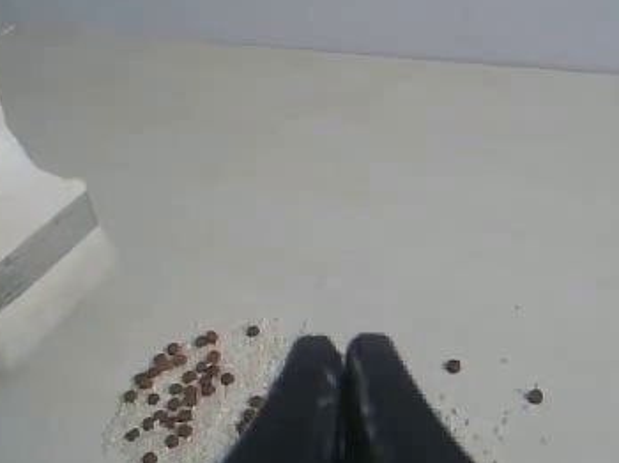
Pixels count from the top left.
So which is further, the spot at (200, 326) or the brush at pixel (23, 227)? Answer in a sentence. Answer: The spot at (200, 326) lies farther out.
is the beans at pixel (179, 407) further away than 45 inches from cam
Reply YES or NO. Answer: NO
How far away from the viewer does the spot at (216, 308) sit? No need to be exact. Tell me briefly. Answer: Close to 23 inches.
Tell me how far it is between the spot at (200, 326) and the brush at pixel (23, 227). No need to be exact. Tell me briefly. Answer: Close to 6 inches.
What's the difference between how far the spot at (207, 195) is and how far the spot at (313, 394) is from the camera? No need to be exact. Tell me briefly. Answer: 23 inches more distance.
